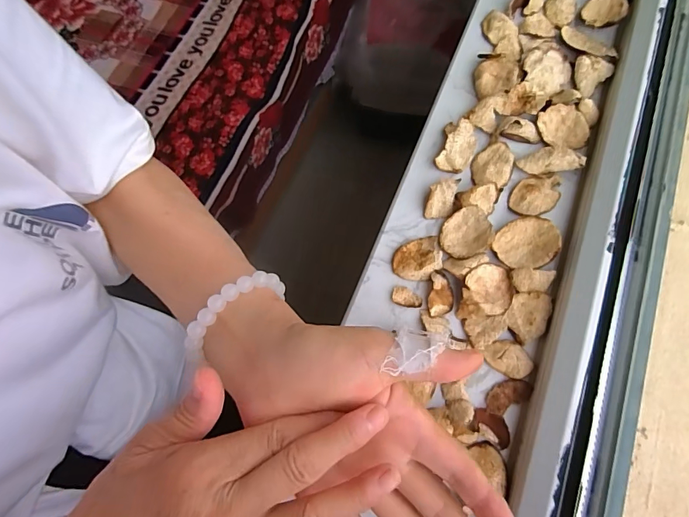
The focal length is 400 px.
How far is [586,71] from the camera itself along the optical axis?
14.87 inches

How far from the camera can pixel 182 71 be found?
34.33 inches

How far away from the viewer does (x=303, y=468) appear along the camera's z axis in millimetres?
184

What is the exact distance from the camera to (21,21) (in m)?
0.224

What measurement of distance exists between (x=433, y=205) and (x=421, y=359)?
0.189 metres

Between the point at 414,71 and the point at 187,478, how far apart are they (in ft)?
3.435

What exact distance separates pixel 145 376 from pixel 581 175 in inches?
17.07

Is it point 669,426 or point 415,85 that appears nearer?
point 669,426

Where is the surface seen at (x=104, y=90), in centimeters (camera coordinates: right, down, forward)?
(-15.5, -10.9, 27.3)

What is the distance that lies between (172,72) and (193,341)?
814mm

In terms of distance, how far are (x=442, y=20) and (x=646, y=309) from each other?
948 millimetres

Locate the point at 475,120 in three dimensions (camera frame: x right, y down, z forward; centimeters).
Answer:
(12.6, -13.2, 37.7)

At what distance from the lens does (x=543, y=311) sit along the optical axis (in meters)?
0.314

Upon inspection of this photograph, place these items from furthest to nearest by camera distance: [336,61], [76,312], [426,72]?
[336,61], [426,72], [76,312]

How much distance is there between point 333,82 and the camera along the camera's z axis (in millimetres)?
1183

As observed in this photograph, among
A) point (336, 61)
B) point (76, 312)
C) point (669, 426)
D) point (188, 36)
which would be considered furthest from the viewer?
point (336, 61)

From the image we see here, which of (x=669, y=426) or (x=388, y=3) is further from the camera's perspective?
(x=388, y=3)

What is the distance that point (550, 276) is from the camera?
1.052 ft

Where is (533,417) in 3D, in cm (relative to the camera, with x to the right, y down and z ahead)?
(13.9, 11.7, 28.8)

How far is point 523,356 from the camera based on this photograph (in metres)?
0.305

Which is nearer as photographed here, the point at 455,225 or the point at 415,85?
the point at 455,225

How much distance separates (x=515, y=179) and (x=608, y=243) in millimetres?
98

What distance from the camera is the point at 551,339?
1.000ft
